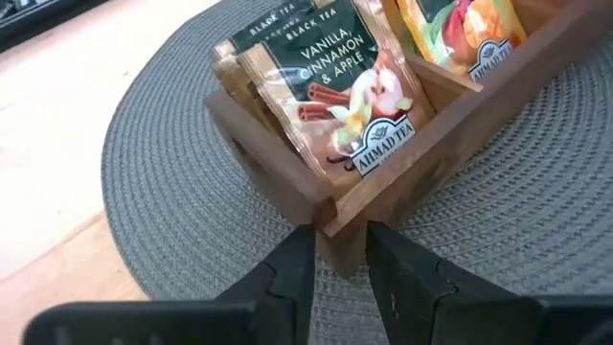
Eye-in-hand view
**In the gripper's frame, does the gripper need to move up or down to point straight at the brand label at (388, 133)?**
up

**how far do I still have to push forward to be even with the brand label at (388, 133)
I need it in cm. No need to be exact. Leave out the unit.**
3

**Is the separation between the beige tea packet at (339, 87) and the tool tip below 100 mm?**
Yes

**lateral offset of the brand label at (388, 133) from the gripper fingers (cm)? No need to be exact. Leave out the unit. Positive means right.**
2

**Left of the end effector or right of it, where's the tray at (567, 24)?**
right

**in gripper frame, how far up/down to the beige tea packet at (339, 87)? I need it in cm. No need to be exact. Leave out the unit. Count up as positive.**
5

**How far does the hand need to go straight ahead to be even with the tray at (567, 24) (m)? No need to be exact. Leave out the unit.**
0.06

